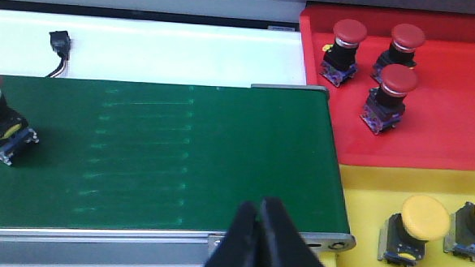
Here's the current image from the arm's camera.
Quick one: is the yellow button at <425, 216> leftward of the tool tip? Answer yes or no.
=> no
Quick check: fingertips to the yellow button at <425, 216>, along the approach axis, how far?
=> 170 mm
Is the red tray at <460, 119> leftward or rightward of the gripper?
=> right
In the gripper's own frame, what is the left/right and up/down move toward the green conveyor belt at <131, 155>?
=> 110 mm to the left, 73 mm down
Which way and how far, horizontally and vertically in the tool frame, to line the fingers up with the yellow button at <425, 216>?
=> 126 mm to the right, 107 mm down
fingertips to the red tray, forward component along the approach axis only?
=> 352 mm
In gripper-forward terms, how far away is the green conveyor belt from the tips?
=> 205 mm
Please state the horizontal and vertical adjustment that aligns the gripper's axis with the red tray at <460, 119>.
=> 236 mm to the right, 94 mm down
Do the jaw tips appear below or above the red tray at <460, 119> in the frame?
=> below
